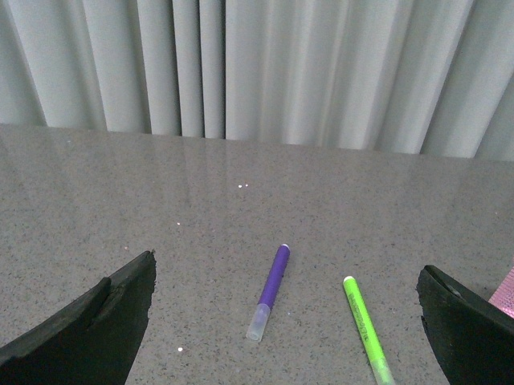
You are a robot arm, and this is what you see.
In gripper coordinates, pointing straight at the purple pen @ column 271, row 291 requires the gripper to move down.
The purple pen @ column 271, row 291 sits 262 millimeters from the gripper's fingertips.
